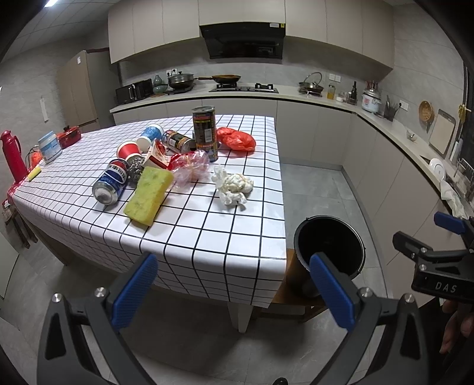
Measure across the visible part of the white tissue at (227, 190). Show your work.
True span ≈ 5.6 cm
Endpoints: (222, 203), (235, 173)
Apparent span = √((235 - 222)² + (203 - 173)²) = 33 px
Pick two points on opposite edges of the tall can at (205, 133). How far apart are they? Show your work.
True span ≈ 4.9 cm
Endpoints: (194, 135), (216, 133)
Apparent span = √((216 - 194)² + (135 - 133)²) = 22 px
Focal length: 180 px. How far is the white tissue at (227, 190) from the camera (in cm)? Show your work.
Depth = focal length × true span / apparent span = 180 × 5.6 / 33 = 30.5 cm
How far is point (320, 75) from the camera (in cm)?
163.4
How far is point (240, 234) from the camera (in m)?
0.267
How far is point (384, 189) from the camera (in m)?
1.041
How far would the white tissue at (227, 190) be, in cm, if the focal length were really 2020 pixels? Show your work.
Depth = focal length × true span / apparent span = 2020 × 5.6 / 33 = 342.8 cm
